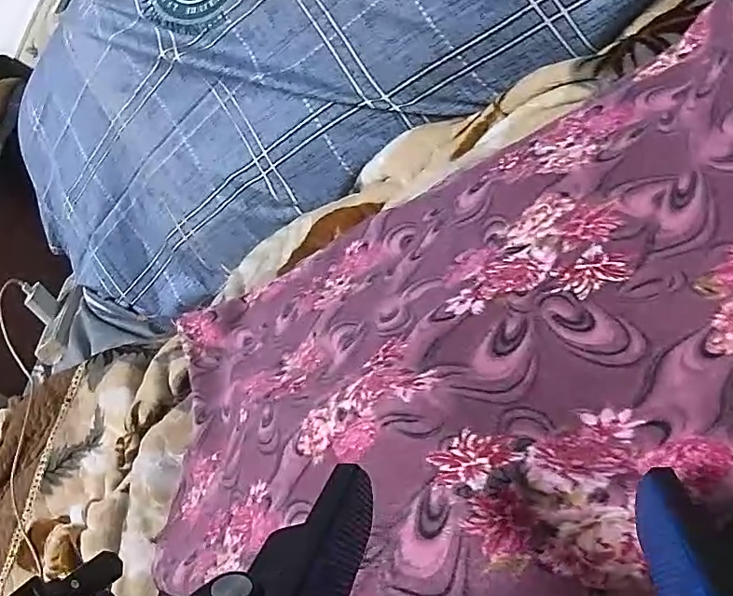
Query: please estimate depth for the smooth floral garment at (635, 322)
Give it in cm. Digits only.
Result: 15.1
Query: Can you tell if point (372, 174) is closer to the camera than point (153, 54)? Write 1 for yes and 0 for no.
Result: 1
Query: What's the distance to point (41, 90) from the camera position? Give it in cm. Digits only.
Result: 66.8
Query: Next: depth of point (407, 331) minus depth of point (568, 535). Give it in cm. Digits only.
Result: 10.0
